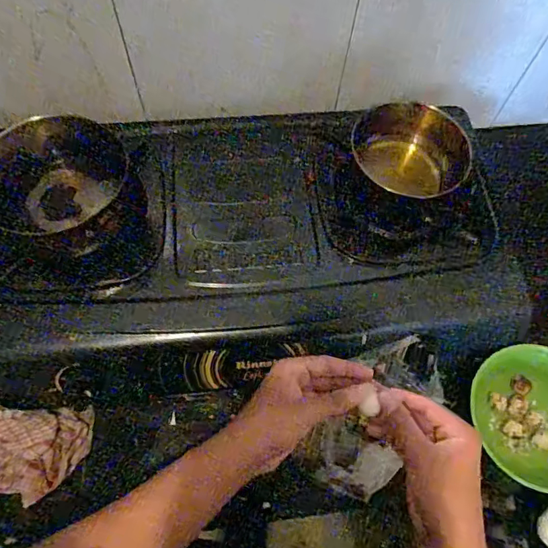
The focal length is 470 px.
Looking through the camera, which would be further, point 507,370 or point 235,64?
point 235,64

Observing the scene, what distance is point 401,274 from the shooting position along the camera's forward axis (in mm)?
598

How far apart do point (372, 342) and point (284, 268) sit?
141 mm

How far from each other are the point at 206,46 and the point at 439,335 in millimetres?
498

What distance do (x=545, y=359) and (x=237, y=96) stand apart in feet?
1.86

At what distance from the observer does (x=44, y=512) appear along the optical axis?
56.6cm

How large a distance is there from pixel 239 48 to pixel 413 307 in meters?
0.44

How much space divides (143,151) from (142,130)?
0.03m

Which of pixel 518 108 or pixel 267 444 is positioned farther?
pixel 518 108

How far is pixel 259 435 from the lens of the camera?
45.3 centimetres

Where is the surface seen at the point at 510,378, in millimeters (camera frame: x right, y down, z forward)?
(310, 137, 617)

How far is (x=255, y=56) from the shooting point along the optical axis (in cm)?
69.1

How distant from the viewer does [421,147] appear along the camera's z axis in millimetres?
603

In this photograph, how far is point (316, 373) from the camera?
0.48 metres

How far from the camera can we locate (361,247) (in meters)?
0.60

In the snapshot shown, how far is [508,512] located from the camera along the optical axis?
27.66 inches

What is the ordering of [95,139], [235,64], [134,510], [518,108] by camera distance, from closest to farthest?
[134,510] < [95,139] < [235,64] < [518,108]

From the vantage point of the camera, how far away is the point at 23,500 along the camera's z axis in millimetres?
554

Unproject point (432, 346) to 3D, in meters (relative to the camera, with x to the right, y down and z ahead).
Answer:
(0.196, 0.090, 0.582)

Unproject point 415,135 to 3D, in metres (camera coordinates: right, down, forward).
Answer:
(0.180, -0.176, 0.602)

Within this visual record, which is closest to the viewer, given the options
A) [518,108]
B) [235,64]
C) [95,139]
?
[95,139]

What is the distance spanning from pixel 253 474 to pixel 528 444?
0.38m

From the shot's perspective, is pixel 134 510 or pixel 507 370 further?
pixel 507 370
